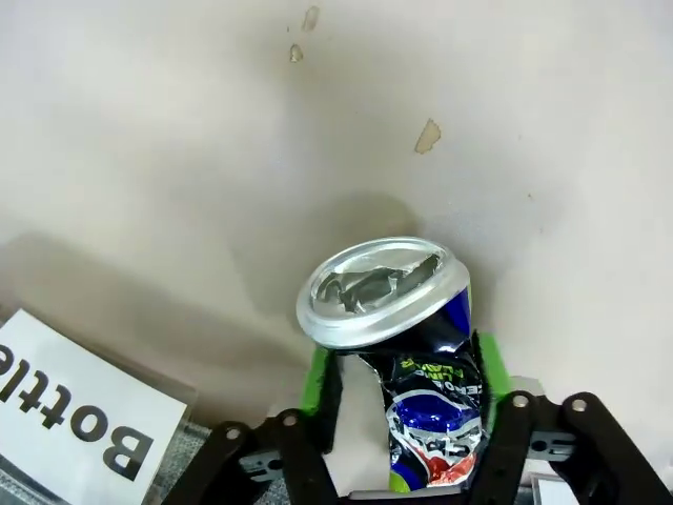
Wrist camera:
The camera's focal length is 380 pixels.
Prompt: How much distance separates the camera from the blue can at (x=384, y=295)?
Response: The camera sees the blue can at (x=384, y=295) at a depth of 4.3 inches.

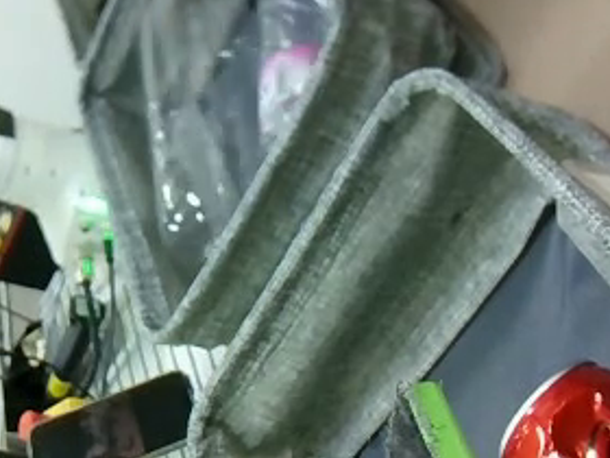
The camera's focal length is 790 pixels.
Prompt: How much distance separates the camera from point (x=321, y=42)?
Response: The camera sees point (x=321, y=42) at a depth of 19.6 inches.

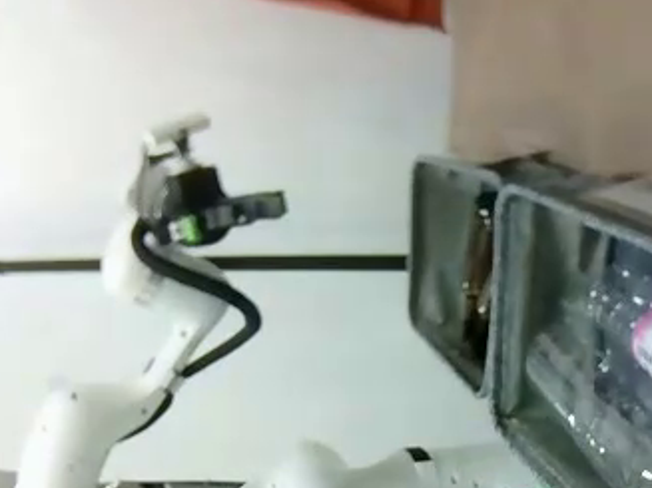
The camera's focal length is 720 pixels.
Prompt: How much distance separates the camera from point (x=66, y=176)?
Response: The camera sees point (x=66, y=176) at a depth of 53.9 inches.

